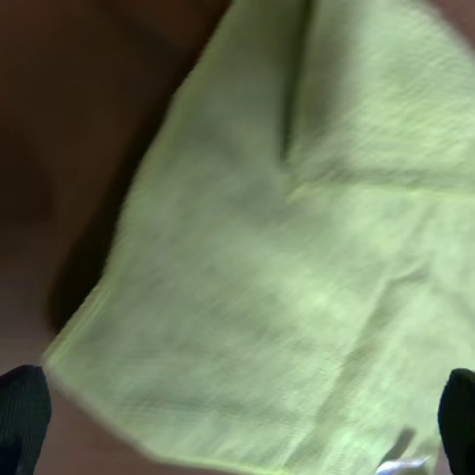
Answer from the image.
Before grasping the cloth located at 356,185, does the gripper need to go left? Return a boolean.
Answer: False
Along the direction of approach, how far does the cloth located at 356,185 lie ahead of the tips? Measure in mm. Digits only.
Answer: 118
